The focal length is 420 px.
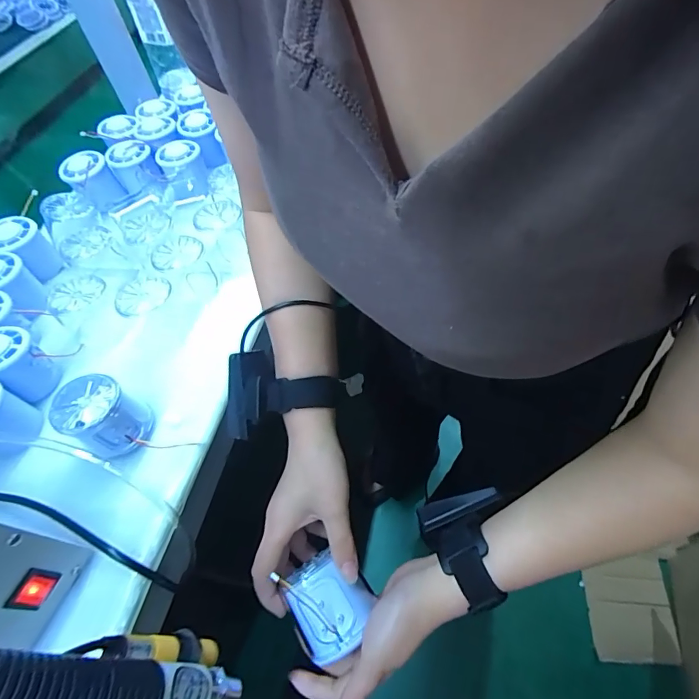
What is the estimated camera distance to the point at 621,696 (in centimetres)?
80.1

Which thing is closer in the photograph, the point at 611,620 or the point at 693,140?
the point at 693,140

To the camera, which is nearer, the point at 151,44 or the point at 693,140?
the point at 693,140

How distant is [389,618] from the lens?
10.68 inches

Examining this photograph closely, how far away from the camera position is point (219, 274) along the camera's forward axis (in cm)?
50.9

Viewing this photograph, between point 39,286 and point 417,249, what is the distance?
519mm

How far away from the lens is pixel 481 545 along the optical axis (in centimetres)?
26.9

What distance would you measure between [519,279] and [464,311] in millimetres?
32

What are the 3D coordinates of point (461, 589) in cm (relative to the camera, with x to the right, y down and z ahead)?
(7.4, 15.6, 26.3)

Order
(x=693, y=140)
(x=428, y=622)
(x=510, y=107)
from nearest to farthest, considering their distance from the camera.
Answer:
(x=693, y=140) → (x=510, y=107) → (x=428, y=622)

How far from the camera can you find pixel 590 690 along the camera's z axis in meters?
0.81

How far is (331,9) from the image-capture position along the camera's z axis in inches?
5.51

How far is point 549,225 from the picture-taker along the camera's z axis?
12.5 centimetres

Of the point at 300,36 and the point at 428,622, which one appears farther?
the point at 428,622

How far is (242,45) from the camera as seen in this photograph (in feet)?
0.57

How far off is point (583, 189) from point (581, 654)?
3.631 ft

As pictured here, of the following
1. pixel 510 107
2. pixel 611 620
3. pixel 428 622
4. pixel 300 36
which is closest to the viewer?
pixel 510 107

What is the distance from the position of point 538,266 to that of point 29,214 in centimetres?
62.2

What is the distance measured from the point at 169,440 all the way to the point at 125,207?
305mm

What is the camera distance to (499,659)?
877 millimetres

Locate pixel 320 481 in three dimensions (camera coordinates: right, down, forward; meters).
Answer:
(-0.019, 0.095, 0.302)

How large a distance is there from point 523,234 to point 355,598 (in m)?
0.27

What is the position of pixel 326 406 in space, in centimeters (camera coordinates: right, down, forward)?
(-1.6, 4.5, 33.2)
